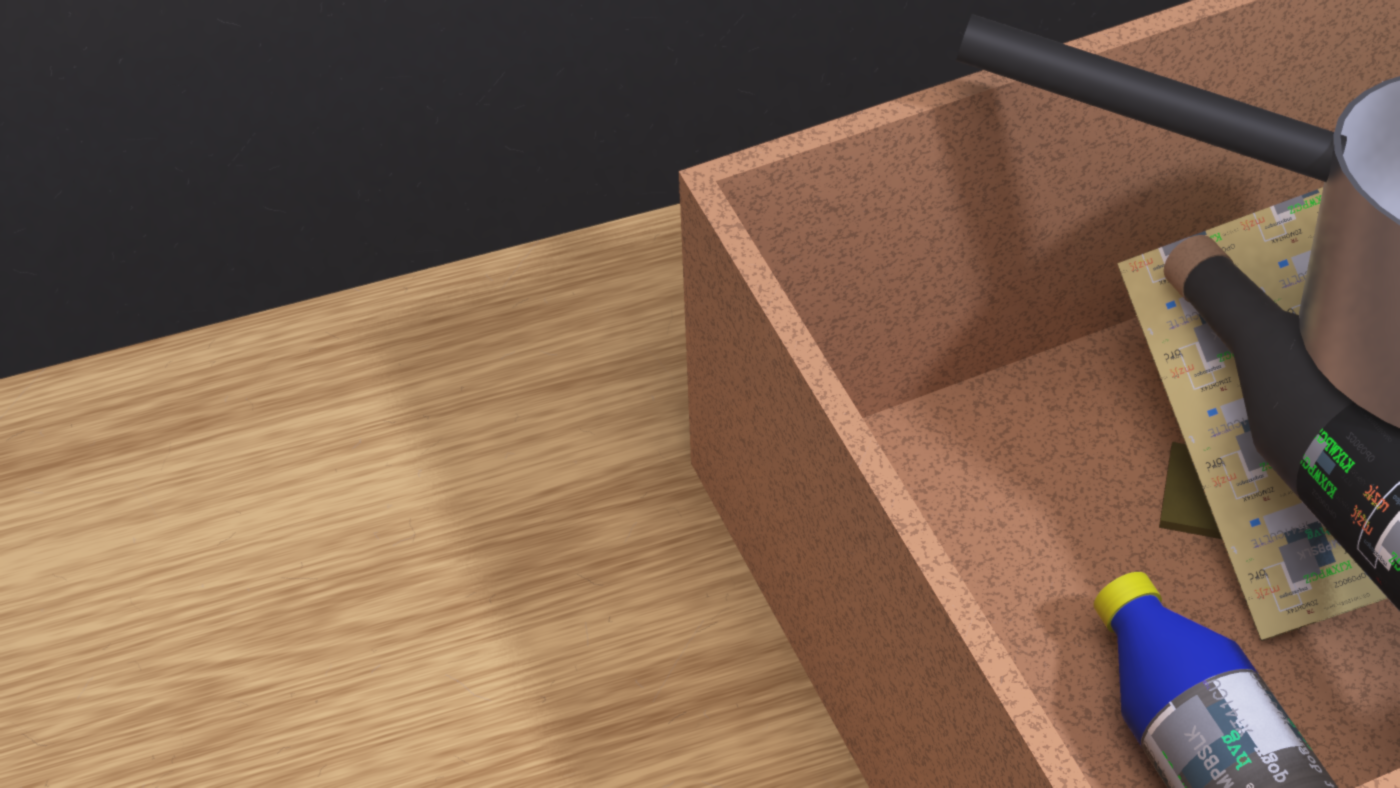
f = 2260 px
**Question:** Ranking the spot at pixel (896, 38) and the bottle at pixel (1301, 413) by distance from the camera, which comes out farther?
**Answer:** the spot at pixel (896, 38)

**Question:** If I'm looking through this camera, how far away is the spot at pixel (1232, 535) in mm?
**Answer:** roughly 1117 mm

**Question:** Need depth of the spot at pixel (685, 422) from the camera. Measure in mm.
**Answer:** roughly 1210 mm

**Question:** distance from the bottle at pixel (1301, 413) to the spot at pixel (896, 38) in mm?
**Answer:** roughly 595 mm

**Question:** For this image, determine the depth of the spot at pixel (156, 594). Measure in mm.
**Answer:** roughly 1148 mm

